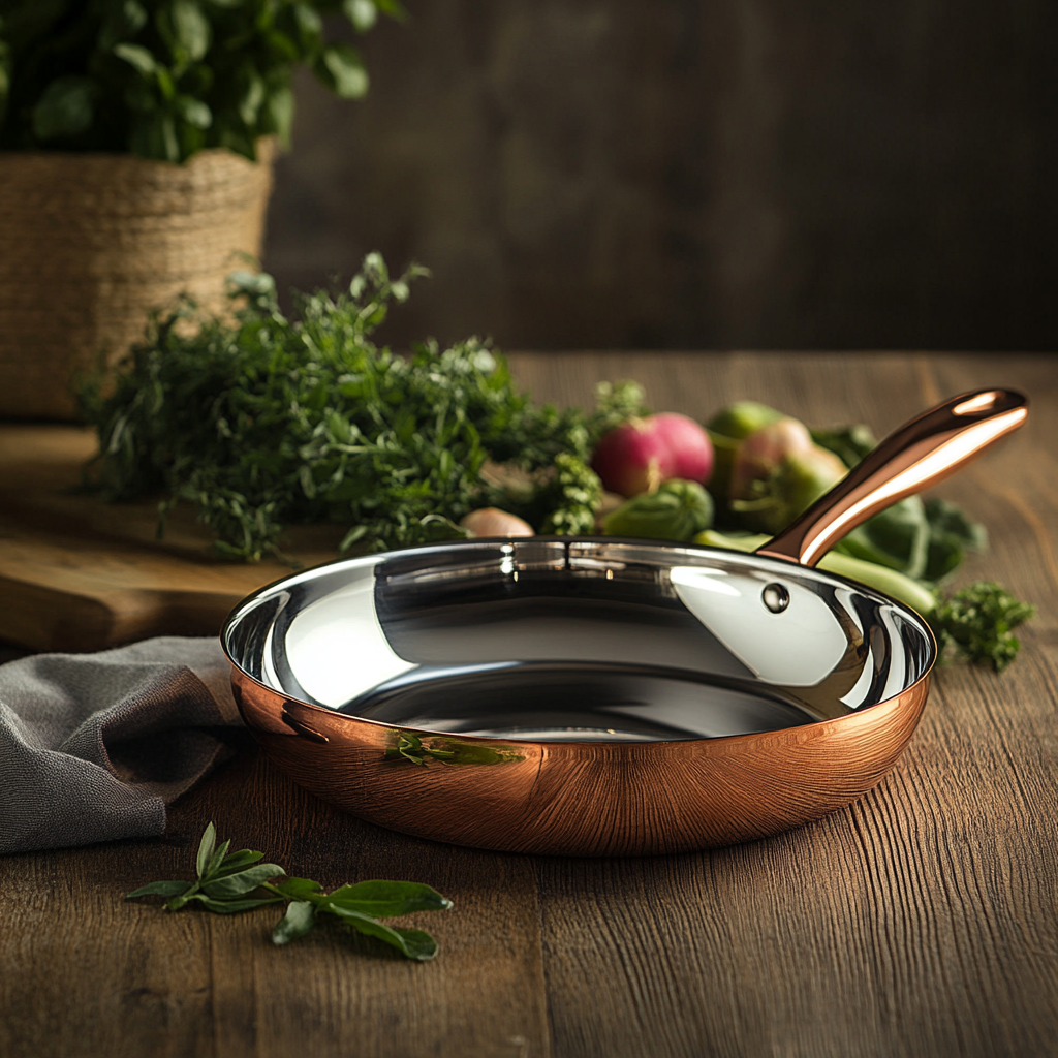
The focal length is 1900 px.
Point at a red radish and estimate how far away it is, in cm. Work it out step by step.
Pixel: (653, 454)
Endpoints: (591, 466), (711, 442)
Size in the image = sqrt((711 - 591)**2 + (466 - 442)**2) = 122 px
True size ~ 6.4 cm
Depth = focal length * true size / size in the image = 1900 * 6.4 / 122 = 99.7 cm
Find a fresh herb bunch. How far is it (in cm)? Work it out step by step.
Pixel: (336, 424)
Endpoints: (86, 402), (635, 410)
Size in the image = sqrt((635 - 86)**2 + (410 - 402)**2) = 549 px
True size ~ 26.7 cm
Depth = focal length * true size / size in the image = 1900 * 26.7 / 549 = 92.4 cm
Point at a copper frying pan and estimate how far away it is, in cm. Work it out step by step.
Pixel: (603, 675)
Endpoints: (254, 733), (927, 624)
Size in the image = sqrt((927 - 254)**2 + (733 - 624)**2) = 682 px
True size ~ 27.1 cm
Depth = focal length * true size / size in the image = 1900 * 27.1 / 682 = 75.5 cm
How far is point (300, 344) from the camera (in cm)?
92.8
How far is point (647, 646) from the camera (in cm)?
79.2
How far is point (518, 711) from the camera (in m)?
0.759
